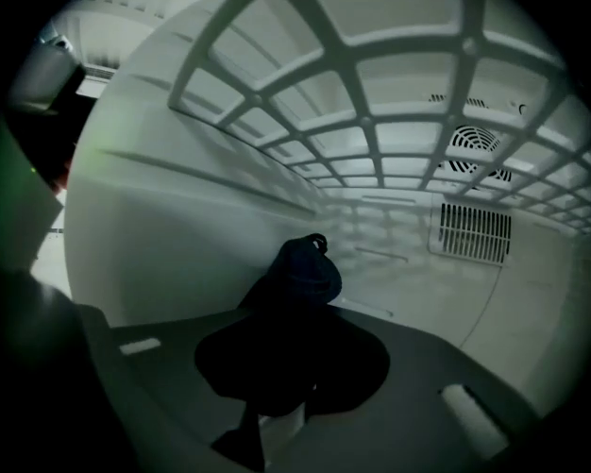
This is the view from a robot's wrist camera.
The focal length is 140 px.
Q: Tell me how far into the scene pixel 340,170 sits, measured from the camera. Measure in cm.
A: 10.8 cm
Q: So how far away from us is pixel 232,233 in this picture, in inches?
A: 3.3 in
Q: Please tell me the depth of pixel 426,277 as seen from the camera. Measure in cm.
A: 11.0 cm
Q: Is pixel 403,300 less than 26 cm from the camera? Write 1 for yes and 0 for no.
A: 1
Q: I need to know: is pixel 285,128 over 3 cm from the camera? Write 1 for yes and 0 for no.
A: 1
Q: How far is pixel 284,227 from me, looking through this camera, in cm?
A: 12.2 cm
